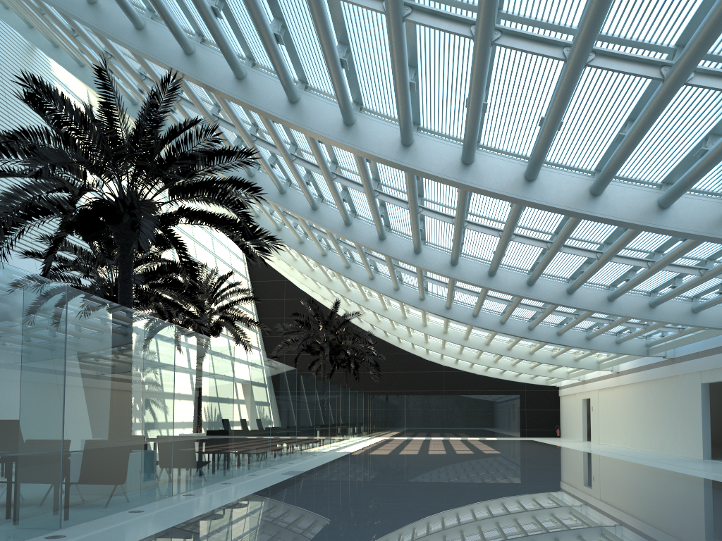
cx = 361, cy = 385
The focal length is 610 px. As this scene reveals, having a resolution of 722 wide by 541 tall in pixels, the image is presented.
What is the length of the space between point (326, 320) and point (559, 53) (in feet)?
73.6

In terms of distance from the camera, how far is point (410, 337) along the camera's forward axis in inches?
1318

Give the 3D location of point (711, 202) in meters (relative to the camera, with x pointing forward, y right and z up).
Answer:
(8.70, 4.95, 2.58)

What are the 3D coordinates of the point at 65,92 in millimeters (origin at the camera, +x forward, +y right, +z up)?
(21503, -10322, 10229)

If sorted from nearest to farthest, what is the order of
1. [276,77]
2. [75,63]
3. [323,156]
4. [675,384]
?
1. [276,77]
2. [323,156]
3. [75,63]
4. [675,384]

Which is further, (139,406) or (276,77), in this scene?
(276,77)

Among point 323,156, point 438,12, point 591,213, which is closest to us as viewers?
point 438,12

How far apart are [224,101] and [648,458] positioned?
49.9ft

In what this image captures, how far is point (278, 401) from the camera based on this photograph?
15.9 meters

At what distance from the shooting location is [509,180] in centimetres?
905

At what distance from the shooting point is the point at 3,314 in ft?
18.8

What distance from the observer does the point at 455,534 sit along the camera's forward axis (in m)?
6.63

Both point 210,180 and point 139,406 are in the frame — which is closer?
point 139,406

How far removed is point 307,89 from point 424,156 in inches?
85.8

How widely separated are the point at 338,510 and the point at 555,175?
5.75 metres

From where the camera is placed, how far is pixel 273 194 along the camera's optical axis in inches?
623

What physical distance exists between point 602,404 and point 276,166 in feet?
67.0

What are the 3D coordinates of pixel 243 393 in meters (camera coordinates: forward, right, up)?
(12.95, -2.47, -0.18)

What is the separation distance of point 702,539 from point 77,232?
9869 mm

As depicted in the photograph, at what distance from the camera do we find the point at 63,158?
8.66 m

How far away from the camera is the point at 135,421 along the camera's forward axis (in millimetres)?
8261

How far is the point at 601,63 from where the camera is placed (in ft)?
20.0

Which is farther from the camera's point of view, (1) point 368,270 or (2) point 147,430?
(1) point 368,270
